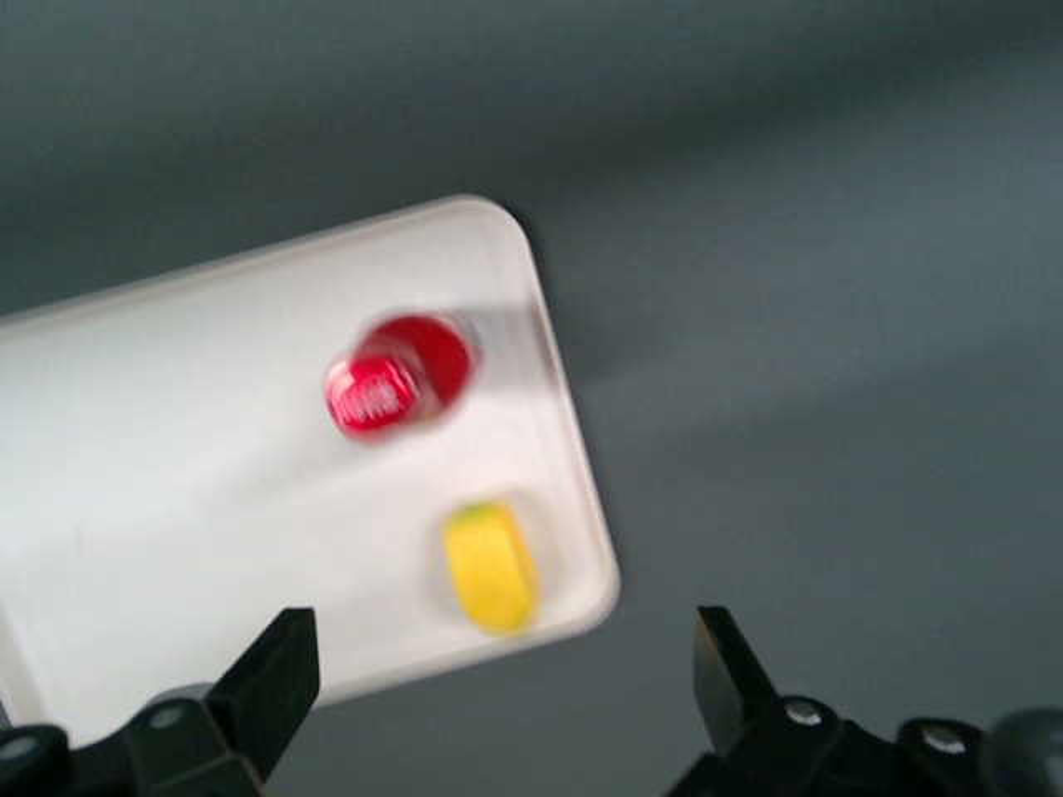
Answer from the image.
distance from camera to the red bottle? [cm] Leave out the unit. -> 24.7
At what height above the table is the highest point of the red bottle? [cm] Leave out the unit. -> 13.6
